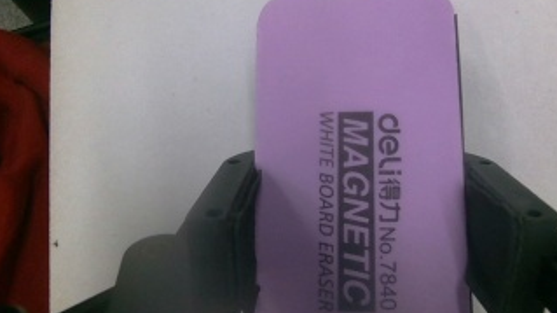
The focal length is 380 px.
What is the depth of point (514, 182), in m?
0.076
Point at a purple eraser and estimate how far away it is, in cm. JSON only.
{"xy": [364, 303], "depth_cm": 7.5}
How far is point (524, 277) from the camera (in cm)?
6.6
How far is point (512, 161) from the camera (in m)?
0.121
